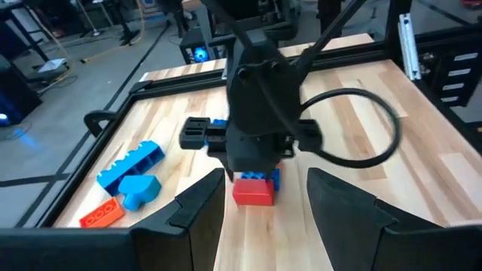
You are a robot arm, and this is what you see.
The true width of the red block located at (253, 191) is 4.0 cm.
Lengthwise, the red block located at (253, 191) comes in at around 6.2 cm.
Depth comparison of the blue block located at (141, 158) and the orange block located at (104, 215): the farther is the blue block.
